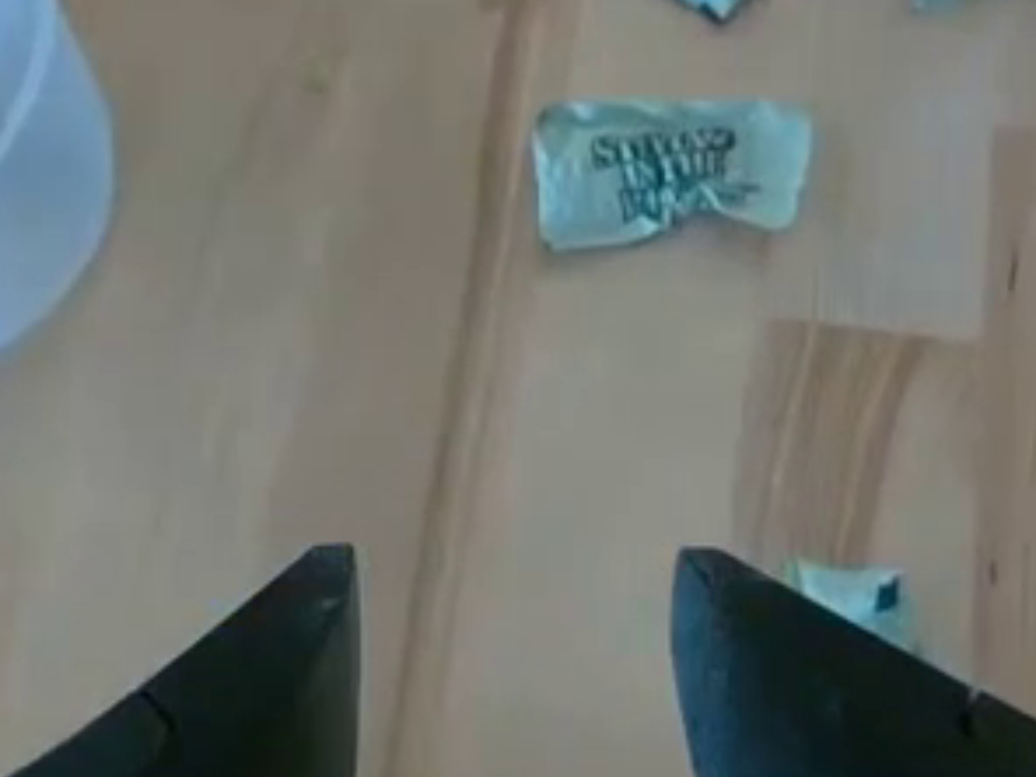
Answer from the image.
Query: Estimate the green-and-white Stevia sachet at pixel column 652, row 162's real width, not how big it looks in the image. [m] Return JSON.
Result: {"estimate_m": 0.026}
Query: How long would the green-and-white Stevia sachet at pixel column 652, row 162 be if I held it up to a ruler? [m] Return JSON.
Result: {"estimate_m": 0.054}
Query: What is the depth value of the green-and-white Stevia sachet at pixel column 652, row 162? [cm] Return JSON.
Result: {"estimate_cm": 23.0}
